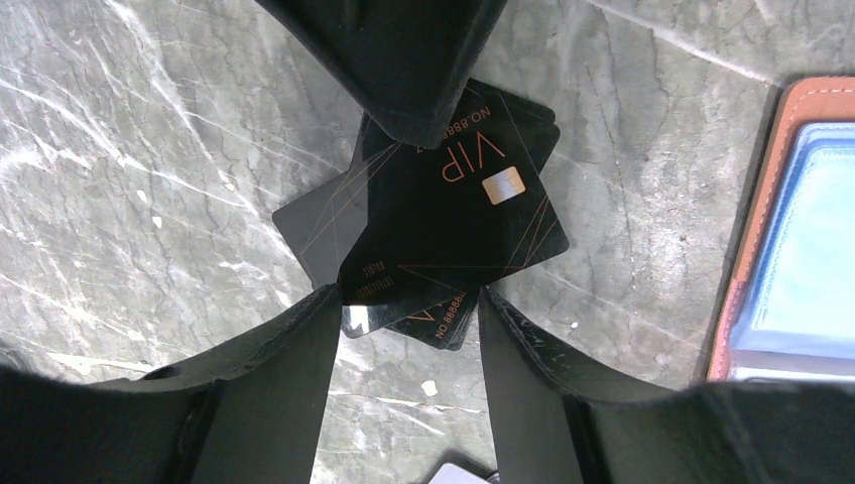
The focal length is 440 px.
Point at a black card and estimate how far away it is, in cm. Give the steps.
Pixel: (464, 226)
Edges: (350, 251), (535, 168)
Apparent size = √((535 - 350)² + (251 - 168)²) = 203 px
True size ≈ 6.5 cm
Depth = focal length × true size / apparent size = 440 × 6.5 / 203 = 14.1 cm
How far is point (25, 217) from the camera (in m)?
0.173
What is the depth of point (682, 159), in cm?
12.7
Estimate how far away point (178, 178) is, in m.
0.156
